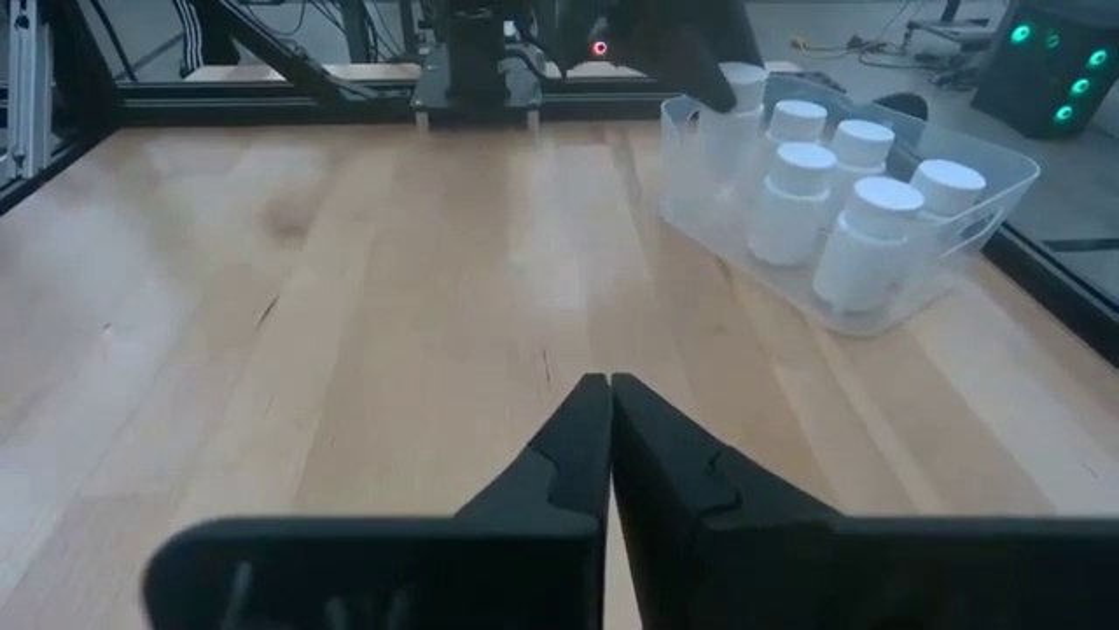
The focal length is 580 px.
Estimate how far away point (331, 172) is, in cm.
48.5
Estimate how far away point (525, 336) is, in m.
0.330
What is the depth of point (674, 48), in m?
0.349
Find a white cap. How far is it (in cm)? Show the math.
Position in the image: (864, 139)
Edges: (834, 136), (886, 150)
Size in pixels = √((886 − 834)² + (150 − 136)²) = 54 px
Physical size ≈ 3.3 cm
Depth = focal length × physical size / size in pixels = 580 × 3.3 / 54 = 35.4 cm
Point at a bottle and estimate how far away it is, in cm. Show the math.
Position in the image: (782, 235)
Edges: (774, 263), (806, 144)
Size in pixels = √((806 − 774)² + (263 − 144)²) = 123 px
Physical size ≈ 7.5 cm
Depth = focal length × physical size / size in pixels = 580 × 7.5 / 123 = 35.4 cm
